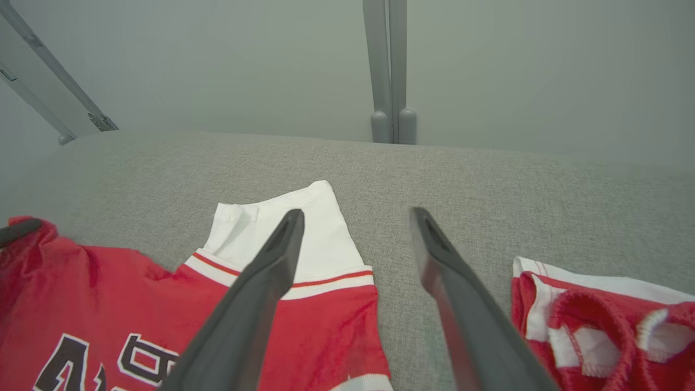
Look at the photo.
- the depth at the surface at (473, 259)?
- 19.4 cm
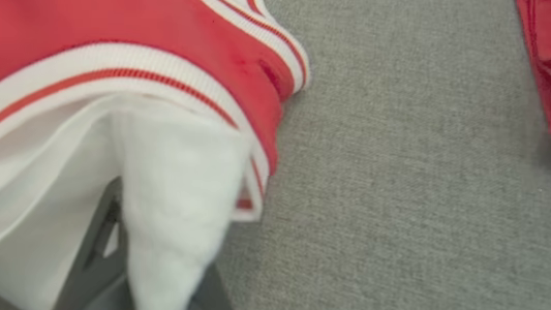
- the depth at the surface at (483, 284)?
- 15.4 cm
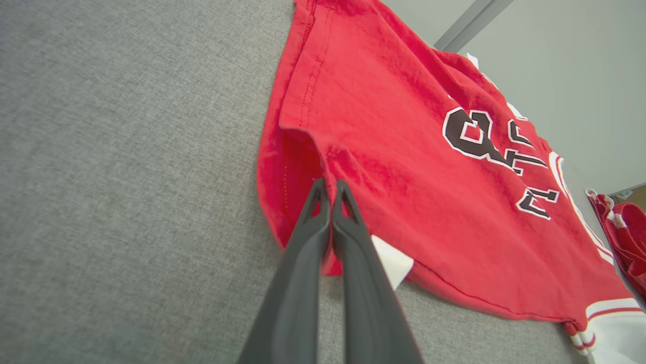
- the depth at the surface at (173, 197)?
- 10.0 cm
